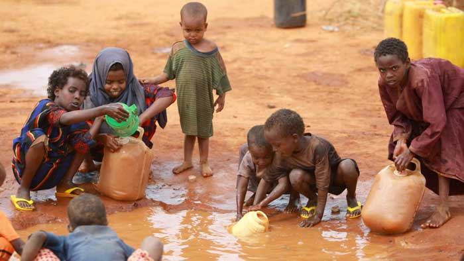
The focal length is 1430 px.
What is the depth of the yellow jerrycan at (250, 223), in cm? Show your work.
Endpoints: (231, 228), (268, 219)
Actual size ≈ 27.6 cm
Apparent size = √((268 − 231)² + (228 − 219)²) = 38 px
Depth = focal length × actual size ÷ apparent size = 1430 × 27.6 ÷ 38 = 1038.6 cm
